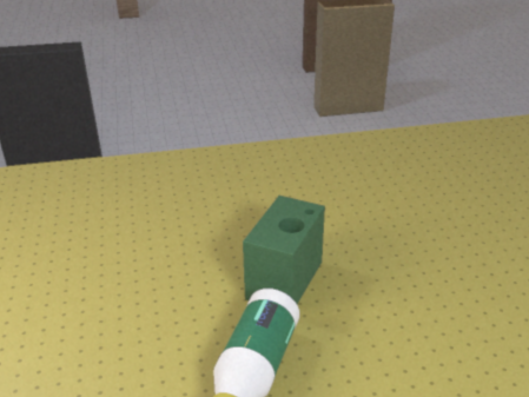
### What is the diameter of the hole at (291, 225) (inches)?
1.1 in

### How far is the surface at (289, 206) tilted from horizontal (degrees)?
0 degrees

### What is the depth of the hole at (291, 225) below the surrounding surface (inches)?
0.6 in

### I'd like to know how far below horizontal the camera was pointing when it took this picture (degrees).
33 degrees

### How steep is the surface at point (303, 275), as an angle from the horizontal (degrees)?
90 degrees

